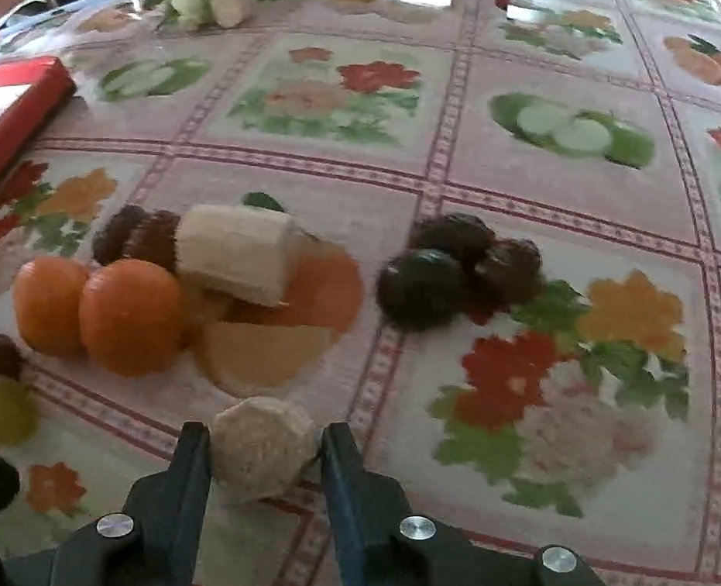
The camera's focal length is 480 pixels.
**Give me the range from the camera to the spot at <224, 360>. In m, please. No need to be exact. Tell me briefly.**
The spot at <224, 360> lies at roughly 0.15 metres from the camera.

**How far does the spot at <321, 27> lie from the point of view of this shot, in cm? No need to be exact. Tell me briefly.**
The camera is separated from the spot at <321, 27> by 27 centimetres.

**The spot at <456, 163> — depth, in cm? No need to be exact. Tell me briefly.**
Measured from the camera, the spot at <456, 163> is 19 centimetres away.

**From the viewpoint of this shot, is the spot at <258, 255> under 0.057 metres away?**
no

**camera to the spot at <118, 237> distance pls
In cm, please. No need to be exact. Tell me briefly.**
The range from the camera to the spot at <118, 237> is 16 centimetres.

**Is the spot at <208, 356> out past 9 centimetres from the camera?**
yes

